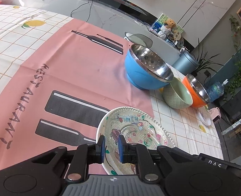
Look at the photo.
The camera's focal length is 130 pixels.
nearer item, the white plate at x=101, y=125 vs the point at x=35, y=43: white plate at x=101, y=125
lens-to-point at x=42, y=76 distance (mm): 202
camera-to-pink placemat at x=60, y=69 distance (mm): 233
